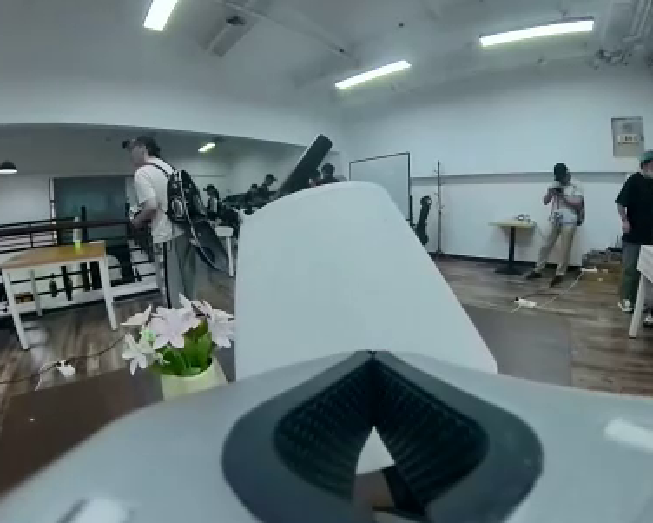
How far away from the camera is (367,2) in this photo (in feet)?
6.671

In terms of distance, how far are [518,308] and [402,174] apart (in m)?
2.067

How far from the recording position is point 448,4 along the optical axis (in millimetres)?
1835

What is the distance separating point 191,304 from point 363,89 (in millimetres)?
4914

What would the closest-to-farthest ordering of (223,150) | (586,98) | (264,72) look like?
(586,98), (264,72), (223,150)

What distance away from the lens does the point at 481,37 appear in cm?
171.3

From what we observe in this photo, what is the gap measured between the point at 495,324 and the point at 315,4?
134.42 inches

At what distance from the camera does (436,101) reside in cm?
338.7

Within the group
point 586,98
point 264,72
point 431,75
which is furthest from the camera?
point 264,72

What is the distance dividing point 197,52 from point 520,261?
5.521m

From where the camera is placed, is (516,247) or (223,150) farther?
(223,150)

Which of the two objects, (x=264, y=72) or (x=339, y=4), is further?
(x=264, y=72)

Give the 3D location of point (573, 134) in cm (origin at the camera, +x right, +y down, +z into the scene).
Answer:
(316.9, -155.6, 222.5)

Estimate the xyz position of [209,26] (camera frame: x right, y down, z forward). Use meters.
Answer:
(-1.610, -2.855, 2.445)

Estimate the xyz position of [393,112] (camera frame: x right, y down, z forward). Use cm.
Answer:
(110.8, -256.9, 394.1)

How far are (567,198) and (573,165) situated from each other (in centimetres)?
64.8

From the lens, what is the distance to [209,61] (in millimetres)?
2983

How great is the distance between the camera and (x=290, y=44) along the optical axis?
2.903m

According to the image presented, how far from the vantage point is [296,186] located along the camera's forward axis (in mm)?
539

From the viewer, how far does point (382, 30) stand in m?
2.517

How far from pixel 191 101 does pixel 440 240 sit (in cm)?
426.8

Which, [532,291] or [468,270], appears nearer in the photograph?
[532,291]

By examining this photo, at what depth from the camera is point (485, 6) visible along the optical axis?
1.699 meters
